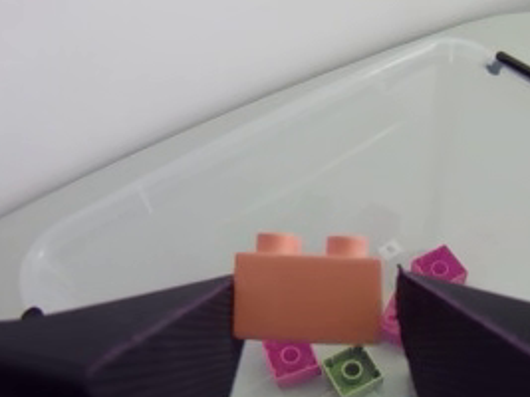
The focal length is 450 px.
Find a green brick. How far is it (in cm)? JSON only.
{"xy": [352, 372], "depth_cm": 27.9}
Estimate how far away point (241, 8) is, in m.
0.479
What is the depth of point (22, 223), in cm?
42.2
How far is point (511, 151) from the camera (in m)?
0.269
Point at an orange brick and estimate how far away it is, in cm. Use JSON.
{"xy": [308, 296], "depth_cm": 9.8}
